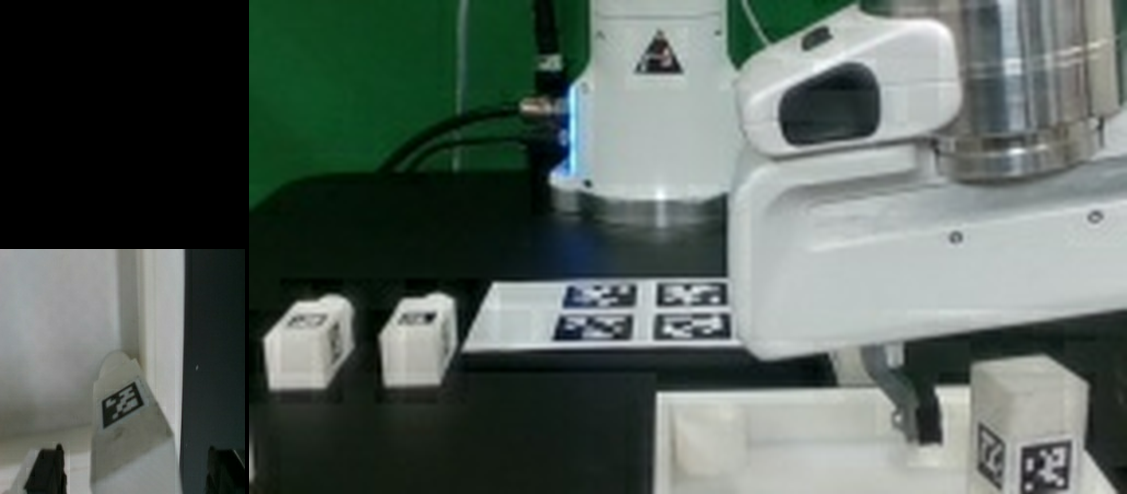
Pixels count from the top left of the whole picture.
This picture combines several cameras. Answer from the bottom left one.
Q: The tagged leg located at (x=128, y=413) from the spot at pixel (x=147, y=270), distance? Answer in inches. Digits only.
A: 2.3
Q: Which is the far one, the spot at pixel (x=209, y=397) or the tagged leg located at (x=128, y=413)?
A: spot at pixel (x=209, y=397)
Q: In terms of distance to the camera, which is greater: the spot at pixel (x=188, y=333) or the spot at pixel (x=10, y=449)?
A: spot at pixel (x=188, y=333)
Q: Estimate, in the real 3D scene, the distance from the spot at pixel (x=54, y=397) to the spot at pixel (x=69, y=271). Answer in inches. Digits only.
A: 2.3
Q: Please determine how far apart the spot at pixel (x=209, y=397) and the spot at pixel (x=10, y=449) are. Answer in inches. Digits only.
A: 6.8
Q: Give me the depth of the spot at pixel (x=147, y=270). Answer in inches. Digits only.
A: 4.4
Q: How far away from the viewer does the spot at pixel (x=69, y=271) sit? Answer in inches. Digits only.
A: 5.1
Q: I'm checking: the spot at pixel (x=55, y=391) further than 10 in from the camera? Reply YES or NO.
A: NO
